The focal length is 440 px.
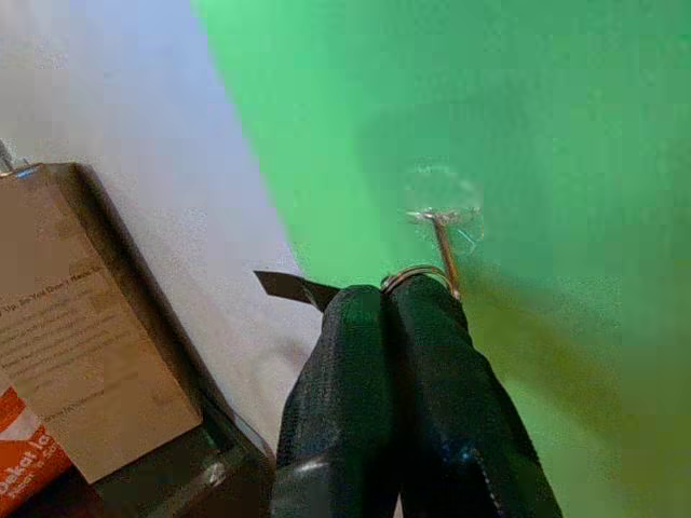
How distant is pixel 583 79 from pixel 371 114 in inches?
2.12

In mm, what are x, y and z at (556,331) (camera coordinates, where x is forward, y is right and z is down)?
(99, 48, 18)

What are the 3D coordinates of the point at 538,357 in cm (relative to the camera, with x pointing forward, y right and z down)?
(10.8, 4.8, 2.5)

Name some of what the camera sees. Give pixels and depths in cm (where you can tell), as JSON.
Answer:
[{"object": "hook", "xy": [439, 244], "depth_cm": 11.6}, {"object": "key ring", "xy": [417, 269]}]

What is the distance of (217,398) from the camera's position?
0.656m

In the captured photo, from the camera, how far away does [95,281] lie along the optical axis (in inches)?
21.47

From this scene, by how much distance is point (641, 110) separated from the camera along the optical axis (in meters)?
0.069

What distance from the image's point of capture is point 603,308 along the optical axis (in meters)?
0.088

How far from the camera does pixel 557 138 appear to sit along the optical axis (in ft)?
0.264

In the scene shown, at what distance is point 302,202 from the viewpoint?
17.4 centimetres

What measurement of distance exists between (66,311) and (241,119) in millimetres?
488

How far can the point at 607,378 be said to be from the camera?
0.311 ft

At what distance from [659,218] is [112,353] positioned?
2.045 feet

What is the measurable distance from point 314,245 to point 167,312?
0.514 metres

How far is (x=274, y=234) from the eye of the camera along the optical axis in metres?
0.215

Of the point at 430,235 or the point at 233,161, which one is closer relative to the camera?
the point at 430,235

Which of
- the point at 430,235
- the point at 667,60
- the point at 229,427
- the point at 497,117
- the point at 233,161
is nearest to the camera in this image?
the point at 667,60

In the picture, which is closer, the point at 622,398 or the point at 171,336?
the point at 622,398
